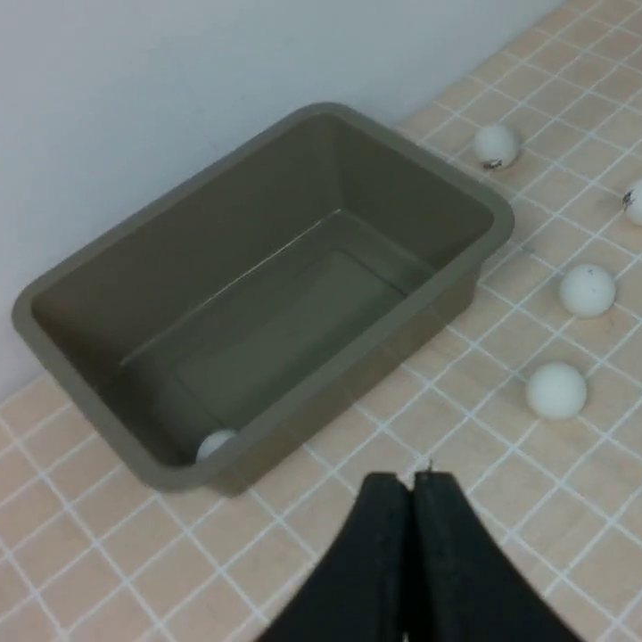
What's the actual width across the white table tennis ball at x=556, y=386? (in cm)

4.0 centimeters

